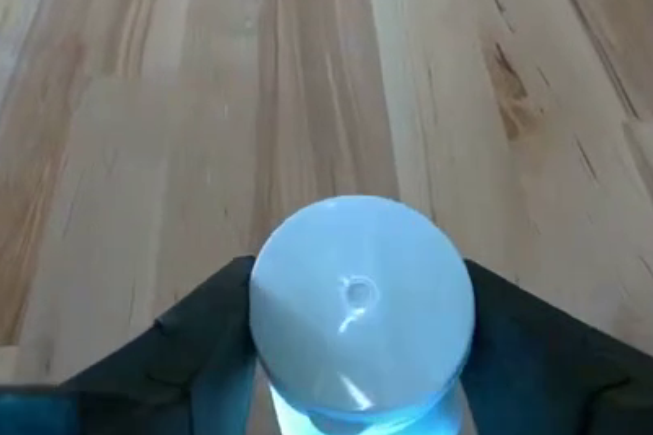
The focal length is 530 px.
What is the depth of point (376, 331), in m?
0.085
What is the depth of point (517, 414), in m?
0.077
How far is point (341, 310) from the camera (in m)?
0.087
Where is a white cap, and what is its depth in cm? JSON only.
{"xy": [360, 279], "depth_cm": 9.0}
